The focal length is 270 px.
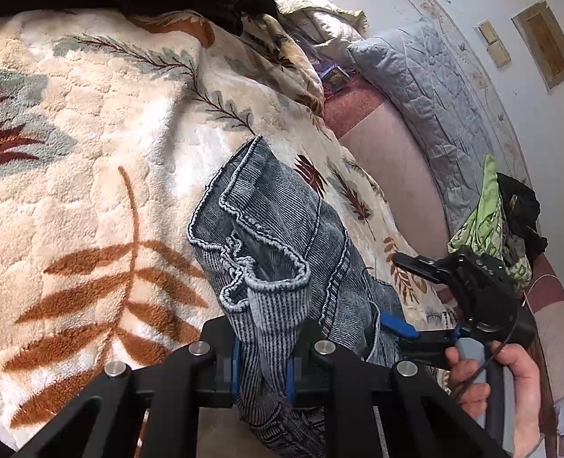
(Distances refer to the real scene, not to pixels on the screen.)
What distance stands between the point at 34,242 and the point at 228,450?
0.444 ft

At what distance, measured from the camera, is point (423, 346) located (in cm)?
24.6

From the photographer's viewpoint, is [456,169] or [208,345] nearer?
[208,345]

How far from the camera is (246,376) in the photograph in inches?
3.59

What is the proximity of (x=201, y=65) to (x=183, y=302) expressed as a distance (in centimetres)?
24.4

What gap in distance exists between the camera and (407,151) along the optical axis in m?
0.650

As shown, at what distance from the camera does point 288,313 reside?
8.3cm

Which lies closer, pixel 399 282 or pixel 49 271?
pixel 49 271

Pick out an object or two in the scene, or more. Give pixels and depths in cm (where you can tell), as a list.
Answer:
- jeans [281,241]
- leaf-print blanket [60,188]: 9.3 cm

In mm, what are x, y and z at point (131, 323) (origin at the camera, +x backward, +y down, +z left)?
(-97, 41, 63)

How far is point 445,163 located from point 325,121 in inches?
13.76

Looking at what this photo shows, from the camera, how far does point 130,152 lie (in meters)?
0.131

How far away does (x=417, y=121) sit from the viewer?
60.5cm

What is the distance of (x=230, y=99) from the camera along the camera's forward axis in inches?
10.14

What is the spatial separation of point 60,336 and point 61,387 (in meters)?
0.021

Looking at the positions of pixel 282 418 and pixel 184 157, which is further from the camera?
pixel 184 157

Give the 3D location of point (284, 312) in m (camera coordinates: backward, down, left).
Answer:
(-0.083, 0.026, -0.001)

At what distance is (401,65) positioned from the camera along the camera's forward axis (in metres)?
0.537
